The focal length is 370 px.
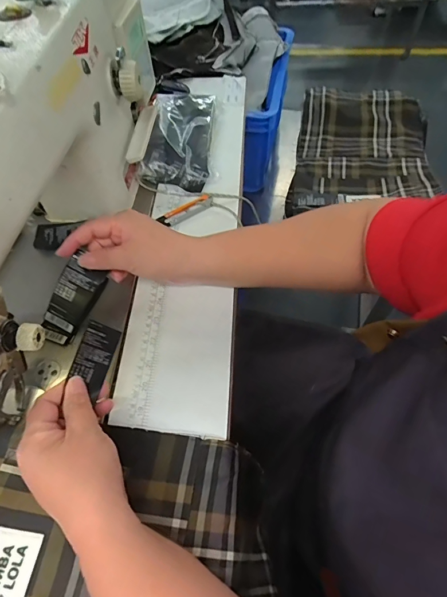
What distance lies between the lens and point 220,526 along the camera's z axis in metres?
0.307

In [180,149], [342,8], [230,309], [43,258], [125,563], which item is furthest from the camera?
[342,8]

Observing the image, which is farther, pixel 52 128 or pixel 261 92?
pixel 261 92

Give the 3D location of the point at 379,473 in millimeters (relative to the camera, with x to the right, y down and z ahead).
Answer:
(113, 127, 265)

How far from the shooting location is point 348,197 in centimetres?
65.9

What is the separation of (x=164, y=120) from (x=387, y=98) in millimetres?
497

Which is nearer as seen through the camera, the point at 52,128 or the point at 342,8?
the point at 52,128

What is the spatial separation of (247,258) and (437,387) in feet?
0.690

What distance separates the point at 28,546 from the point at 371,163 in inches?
29.86

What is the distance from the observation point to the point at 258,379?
1.716ft

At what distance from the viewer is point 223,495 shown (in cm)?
32.1

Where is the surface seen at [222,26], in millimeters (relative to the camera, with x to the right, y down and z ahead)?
(-2, -551, 741)

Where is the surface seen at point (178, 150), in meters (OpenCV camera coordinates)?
(-0.064, -0.211, 0.522)

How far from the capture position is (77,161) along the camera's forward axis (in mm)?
409

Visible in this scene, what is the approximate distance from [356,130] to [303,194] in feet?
0.699

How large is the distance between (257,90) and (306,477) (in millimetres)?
729

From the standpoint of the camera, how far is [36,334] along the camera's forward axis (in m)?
0.269

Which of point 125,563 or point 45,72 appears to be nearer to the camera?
point 125,563

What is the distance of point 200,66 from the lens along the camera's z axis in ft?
2.127

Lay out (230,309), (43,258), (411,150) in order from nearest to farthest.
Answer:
(230,309) → (43,258) → (411,150)

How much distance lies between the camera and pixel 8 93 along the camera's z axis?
27.0 centimetres

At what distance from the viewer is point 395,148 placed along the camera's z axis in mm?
714

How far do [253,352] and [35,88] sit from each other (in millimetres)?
394
